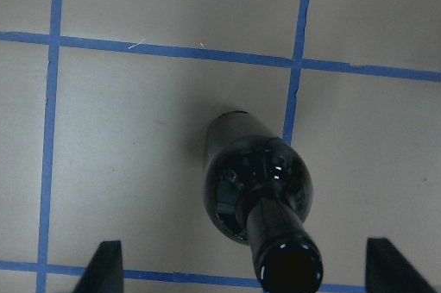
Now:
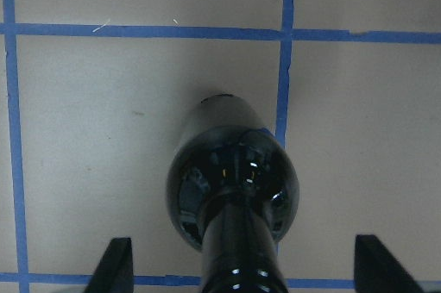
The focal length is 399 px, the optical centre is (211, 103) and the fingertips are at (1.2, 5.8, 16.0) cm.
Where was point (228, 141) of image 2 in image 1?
[256, 148]
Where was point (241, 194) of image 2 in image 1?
[271, 189]
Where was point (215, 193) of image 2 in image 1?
[250, 188]
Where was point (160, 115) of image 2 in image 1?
[180, 126]
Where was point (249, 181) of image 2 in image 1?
[277, 178]
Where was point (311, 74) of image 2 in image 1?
[316, 98]
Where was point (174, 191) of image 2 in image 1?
[212, 187]
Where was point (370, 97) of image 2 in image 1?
[364, 122]
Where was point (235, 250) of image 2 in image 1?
[276, 225]
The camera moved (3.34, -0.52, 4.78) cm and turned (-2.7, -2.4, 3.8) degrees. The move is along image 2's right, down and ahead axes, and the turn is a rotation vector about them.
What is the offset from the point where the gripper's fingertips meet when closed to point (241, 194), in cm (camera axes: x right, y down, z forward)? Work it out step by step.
Same point in image 1: (271, 189)
Lens distortion: small
Corrected for the turn = (271, 189) rotated by (2.7, 2.4, -3.8) degrees = (293, 165)
Parallax in x = 293 - 241 = 52 px
Pixels from centre = 293 - 211 = 82 px
Depth = (focal length * move right - pixels from centre * move ahead) / parallax = (399 * 3.34 - 82 * 4.78) / 52 = (1332.66 - 391.96) / 52 = 940.7 / 52 = 18.1 cm
Right of the camera = (x - centre x) * depth / focal length = (241 - 211) * 18.1 / 399 = 1.4 cm
Down from the camera = (y - centre y) * depth / focal length = (194 - 103) * 18.1 / 399 = 4.1 cm
From the fingertips = (right, down, depth) - fingertips = (1.4, 4.1, 18.1) - (1.2, 5.8, 16.0) = (0.2, -1.7, 2.1) cm
Between the fingers? no
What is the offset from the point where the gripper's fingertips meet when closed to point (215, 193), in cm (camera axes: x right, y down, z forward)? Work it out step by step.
Same point in image 1: (250, 188)
Lens distortion: small
Corrected for the turn = (250, 188) rotated by (2.7, 2.4, -3.8) degrees = (271, 166)
Parallax in x = 271 - 215 = 56 px
Pixels from centre = 271 - 211 = 60 px
Depth = (focal length * move right - pixels from centre * move ahead) / parallax = (399 * 3.34 - 60 * 4.78) / 56 = (1332.66 - 286.8) / 56 = 1045.86 / 56 = 18.7 cm
Right of the camera = (x - centre x) * depth / focal length = (215 - 211) * 18.7 / 399 = 0.2 cm
Down from the camera = (y - centre y) * depth / focal length = (193 - 103) * 18.7 / 399 = 4.2 cm
From the fingertips = (right, down, depth) - fingertips = (0.2, 4.2, 18.7) - (1.2, 5.8, 16.0) = (-1.0, -1.6, 2.7) cm
Between the fingers? no
